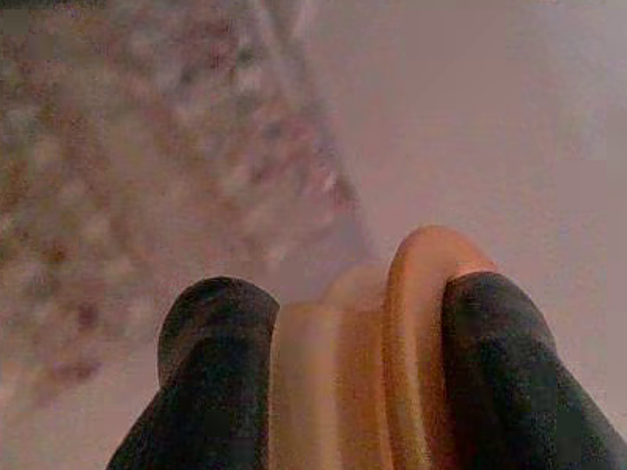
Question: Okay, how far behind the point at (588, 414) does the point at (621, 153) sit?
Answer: 30.3cm.

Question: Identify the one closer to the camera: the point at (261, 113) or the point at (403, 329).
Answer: The point at (403, 329).

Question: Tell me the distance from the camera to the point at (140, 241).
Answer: 69.1cm.

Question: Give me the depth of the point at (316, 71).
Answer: 74.7cm.

